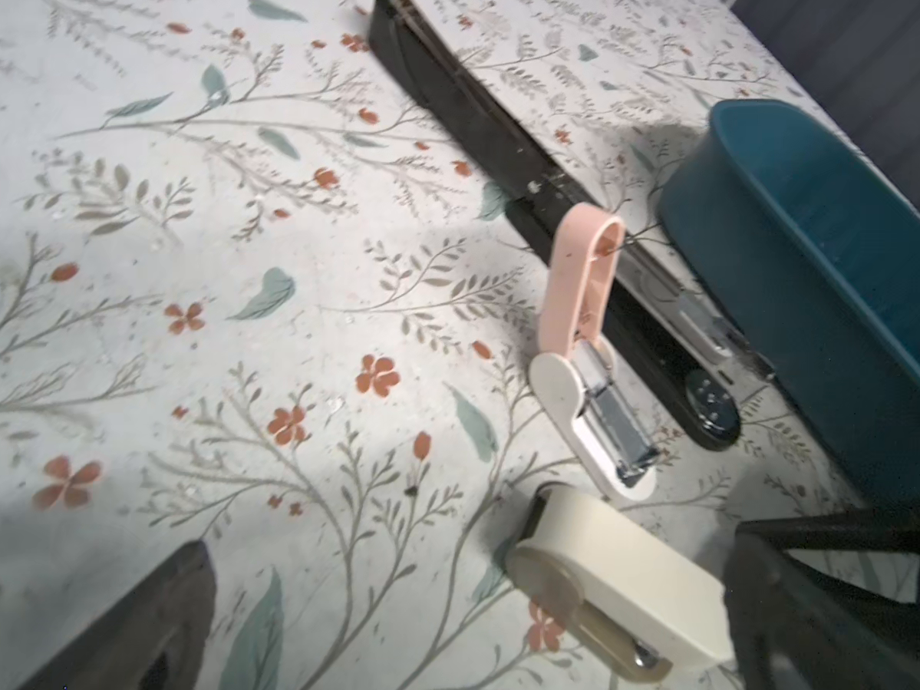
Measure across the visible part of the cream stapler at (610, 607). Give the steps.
True size: about 4.0 cm
Endpoints: (585, 645), (658, 539)
Size in the image = sqrt((658 - 585)^2 + (645 - 539)^2) = 129 px
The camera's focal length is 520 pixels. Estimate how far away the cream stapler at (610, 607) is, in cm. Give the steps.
Distance = focal length * true size / size in the image = 520 * 4.0 / 129 = 16.1 cm
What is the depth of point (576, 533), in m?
0.157
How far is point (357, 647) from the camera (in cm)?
14.5
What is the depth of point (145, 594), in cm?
7.9
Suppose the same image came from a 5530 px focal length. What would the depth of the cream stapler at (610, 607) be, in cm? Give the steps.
Distance = focal length * true size / size in the image = 5530 * 4.0 / 129 = 171.5 cm
